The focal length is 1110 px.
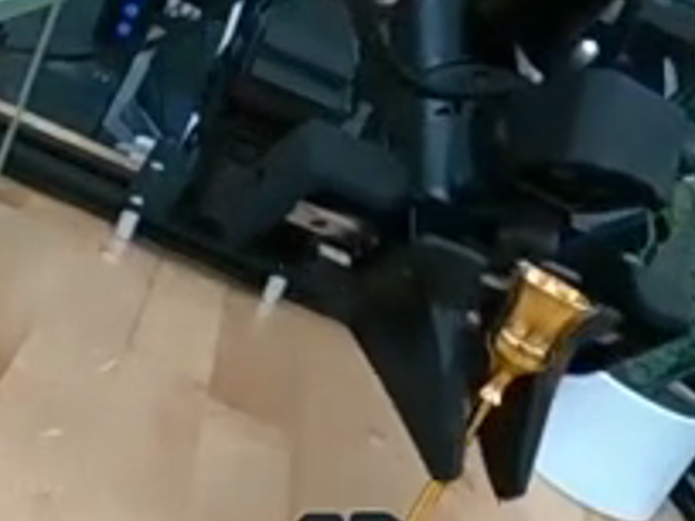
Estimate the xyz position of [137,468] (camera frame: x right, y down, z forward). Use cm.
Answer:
(-9.0, 8.8, 45.8)

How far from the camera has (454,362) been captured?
374mm

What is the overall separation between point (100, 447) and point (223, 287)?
10.47 inches

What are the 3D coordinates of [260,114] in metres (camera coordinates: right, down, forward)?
(-0.057, -0.092, 0.711)

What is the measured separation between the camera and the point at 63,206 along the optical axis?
720mm

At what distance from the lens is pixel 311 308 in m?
0.760

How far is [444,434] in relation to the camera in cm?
36.6

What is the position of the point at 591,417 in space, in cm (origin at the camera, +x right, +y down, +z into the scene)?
(13.9, 9.2, 65.0)

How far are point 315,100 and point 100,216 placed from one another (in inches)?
6.47

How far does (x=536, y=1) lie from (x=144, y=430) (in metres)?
0.244

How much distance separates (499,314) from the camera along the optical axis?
0.406 meters

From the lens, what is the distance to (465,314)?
0.387m

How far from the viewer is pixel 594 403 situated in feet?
2.127

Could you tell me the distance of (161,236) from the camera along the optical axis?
74.0 cm

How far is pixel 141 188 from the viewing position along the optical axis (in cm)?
74.9
